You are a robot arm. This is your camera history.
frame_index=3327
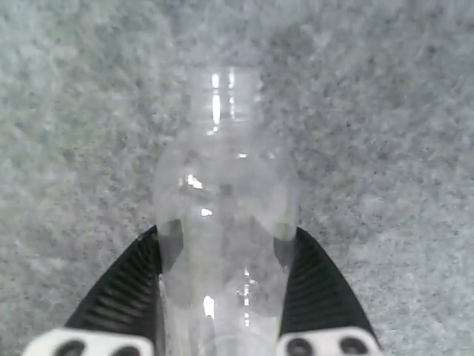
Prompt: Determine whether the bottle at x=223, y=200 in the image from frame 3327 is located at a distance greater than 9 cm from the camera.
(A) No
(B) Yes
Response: (B)

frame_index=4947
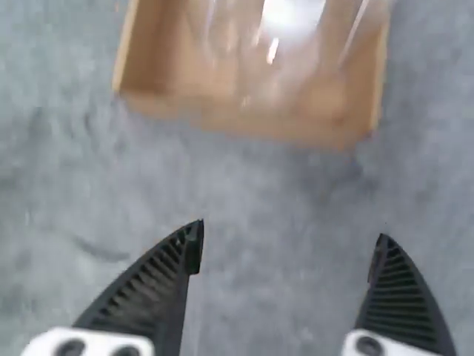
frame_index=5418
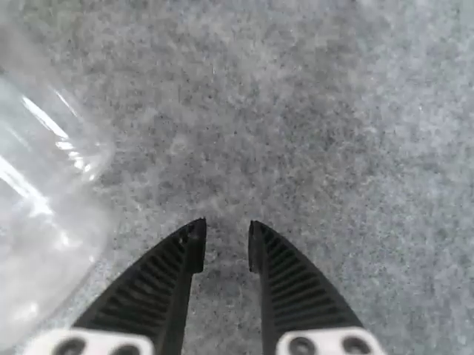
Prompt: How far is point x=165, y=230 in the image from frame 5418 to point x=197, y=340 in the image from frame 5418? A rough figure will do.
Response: 5 cm.

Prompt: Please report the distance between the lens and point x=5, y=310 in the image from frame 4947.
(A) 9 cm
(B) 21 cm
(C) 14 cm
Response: (B)

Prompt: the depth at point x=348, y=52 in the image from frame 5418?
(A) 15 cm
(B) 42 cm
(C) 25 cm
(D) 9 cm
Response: (A)

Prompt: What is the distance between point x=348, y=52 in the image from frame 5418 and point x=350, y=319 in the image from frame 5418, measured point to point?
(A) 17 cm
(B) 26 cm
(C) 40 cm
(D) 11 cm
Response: (D)

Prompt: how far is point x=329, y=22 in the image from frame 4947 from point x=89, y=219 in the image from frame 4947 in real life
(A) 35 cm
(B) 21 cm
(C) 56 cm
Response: (B)

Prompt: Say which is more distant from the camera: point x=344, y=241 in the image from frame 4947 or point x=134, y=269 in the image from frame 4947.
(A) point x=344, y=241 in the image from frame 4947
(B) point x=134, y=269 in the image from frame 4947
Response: (A)

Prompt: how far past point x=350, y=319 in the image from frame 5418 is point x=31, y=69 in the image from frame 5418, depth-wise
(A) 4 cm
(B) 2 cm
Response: (A)

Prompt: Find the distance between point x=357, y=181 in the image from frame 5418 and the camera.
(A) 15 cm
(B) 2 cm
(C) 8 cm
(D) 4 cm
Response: (A)

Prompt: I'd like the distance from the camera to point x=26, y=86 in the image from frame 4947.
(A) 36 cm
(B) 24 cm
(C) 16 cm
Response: (B)

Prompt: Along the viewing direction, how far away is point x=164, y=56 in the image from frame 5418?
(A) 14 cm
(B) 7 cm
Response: (A)

